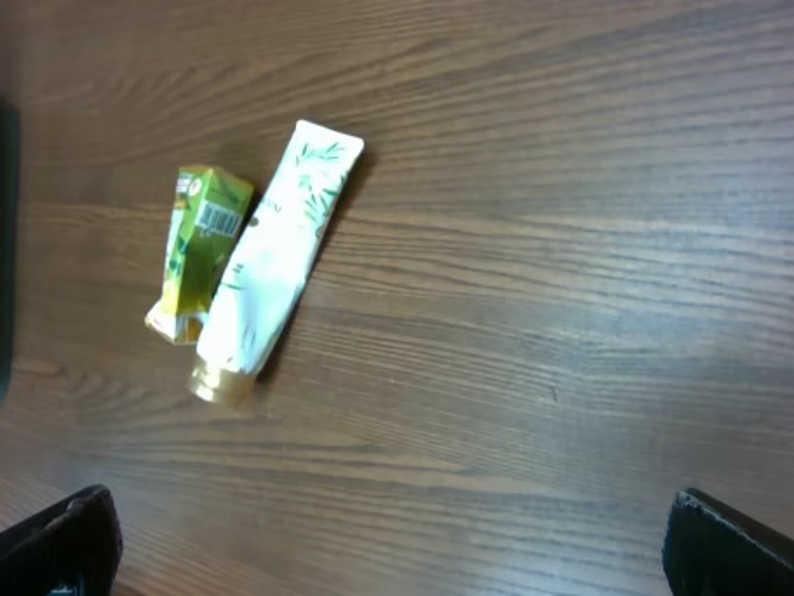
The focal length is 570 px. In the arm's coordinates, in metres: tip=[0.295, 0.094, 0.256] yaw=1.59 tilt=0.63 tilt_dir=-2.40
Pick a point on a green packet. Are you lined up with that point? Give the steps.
Green packet: pixel (213, 192)
Where the gripper would land if lowered vertically: (586, 382)
Error right in the image: about -0.256 m
Error up in the image: about 0.131 m
Image right, in the arm's axes = (cos(yaw), sin(yaw)) = (cos(1.59), sin(1.59)) = (-0.019, 1.000)
Image up, in the arm's axes = (-sin(yaw), cos(yaw)) = (-1.000, -0.019)
Move = error right * image right + error up * image up = -0.256 * (-0.019, 1.000) + 0.131 * (-1.000, -0.019) = (-0.126, -0.258) m
Target = tip + move = (0.295, 0.094) + (-0.126, -0.258) = (0.169, -0.164) m
Length of the move = sqrt((-0.126)^2 + (-0.258)^2) = 0.287 m
Lined up (within 0.02 m)? 0.287 >= 0.02, so no
